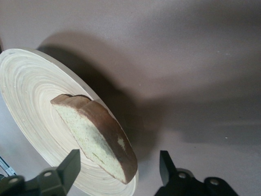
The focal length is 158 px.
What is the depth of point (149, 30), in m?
0.144
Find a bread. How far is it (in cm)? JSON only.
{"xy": [98, 130], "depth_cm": 14.4}
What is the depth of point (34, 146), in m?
0.365
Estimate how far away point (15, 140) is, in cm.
64.3
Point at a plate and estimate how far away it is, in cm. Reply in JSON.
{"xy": [28, 90], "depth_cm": 28.4}
